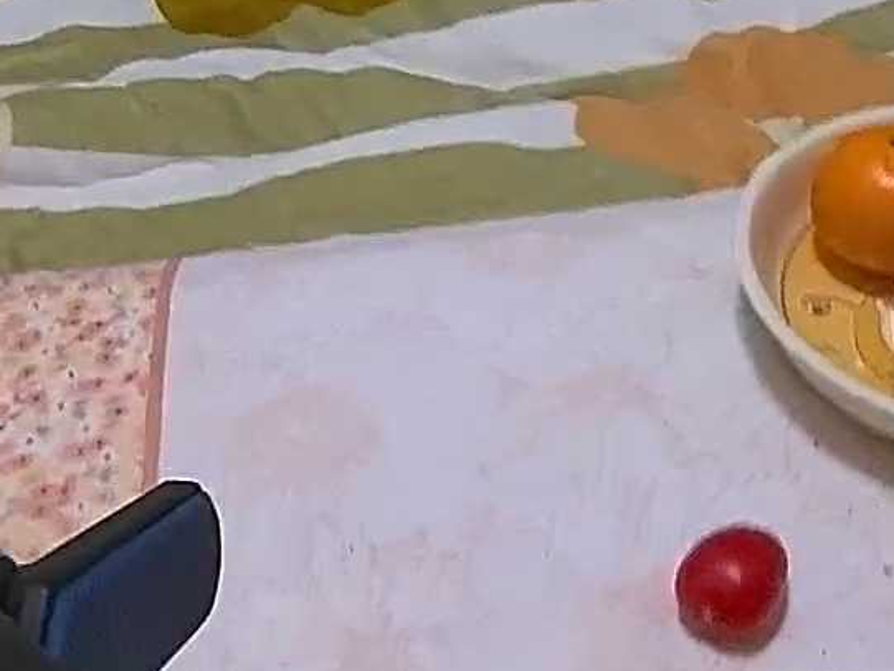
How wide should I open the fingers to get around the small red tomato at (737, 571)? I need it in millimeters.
31
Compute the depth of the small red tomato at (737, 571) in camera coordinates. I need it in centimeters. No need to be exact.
33
